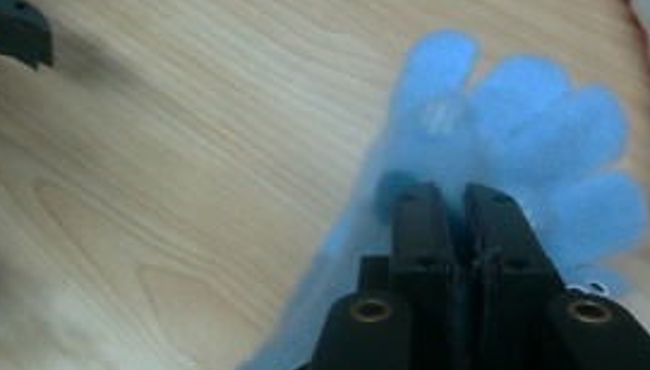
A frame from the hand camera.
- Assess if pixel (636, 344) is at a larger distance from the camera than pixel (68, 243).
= no
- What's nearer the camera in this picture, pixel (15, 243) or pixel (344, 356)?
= pixel (344, 356)
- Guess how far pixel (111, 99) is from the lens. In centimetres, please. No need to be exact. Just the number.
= 24
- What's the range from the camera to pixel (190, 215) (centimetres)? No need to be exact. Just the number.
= 21
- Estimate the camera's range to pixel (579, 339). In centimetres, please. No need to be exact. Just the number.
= 6
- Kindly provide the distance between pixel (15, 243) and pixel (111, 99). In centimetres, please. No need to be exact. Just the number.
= 7
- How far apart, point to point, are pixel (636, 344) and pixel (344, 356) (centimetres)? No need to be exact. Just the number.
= 4
